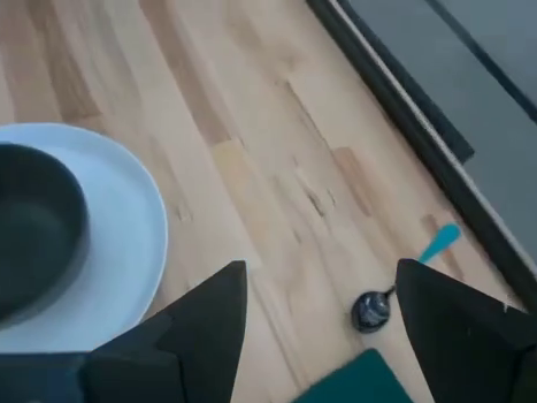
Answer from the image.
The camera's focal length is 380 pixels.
Q: Specify the displacement of the fingertips to the blue-handled spoon, resolved along the gripper's left-right, up-down and forward-back axes. Use a full sentence.
A: In the end effector's own frame, reaching the blue-handled spoon takes a move of 68 mm right, 153 mm down and 198 mm forward.
Q: How far off is the small black bowl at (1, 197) from the hand's fingertips? Use a full sentence.
A: The distance from the fingertips to the small black bowl is 333 mm.
